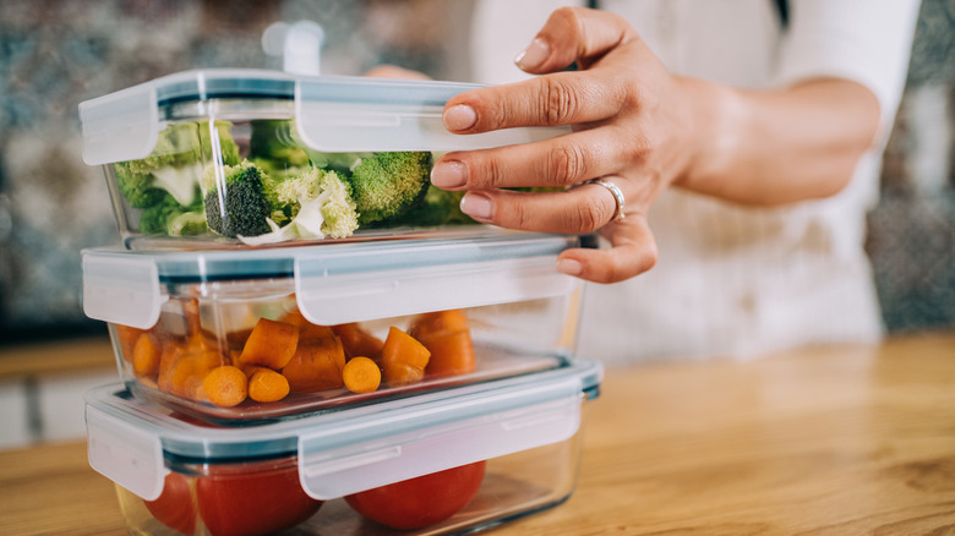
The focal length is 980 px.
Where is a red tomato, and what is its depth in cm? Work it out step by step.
Pixel: (420, 497)
Edge pixels: (355, 510), (483, 479)
Size in the image = sqrt((483 - 355)^2 + (510 - 479)^2) = 132 px
Actual size ≈ 5.5 cm
Distance = focal length * actual size / size in the image = 980 * 5.5 / 132 = 40.8 cm
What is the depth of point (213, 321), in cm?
36.9
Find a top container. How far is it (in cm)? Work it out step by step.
Pixel: (278, 158)
Edge pixels: (83, 158), (565, 129)
Size in the image = sqrt((565 - 83)^2 + (158 - 129)^2) = 483 px
Actual size ≈ 18.6 cm
Distance = focal length * actual size / size in the image = 980 * 18.6 / 483 = 37.7 cm
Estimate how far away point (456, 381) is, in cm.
42.3
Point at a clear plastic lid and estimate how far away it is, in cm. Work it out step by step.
Pixel: (347, 432)
Edge pixels: (89, 454), (578, 414)
Size in the image = sqrt((578 - 89)^2 + (454 - 414)^2) = 491 px
Actual size ≈ 19.9 cm
Distance = focal length * actual size / size in the image = 980 * 19.9 / 491 = 39.7 cm
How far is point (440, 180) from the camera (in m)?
0.404
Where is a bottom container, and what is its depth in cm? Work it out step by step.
Pixel: (348, 461)
Edge pixels: (102, 472), (579, 447)
Size in the image = sqrt((579 - 102)^2 + (472 - 447)^2) = 478 px
Actual size ≈ 19.5 cm
Distance = focal length * actual size / size in the image = 980 * 19.5 / 478 = 40.0 cm
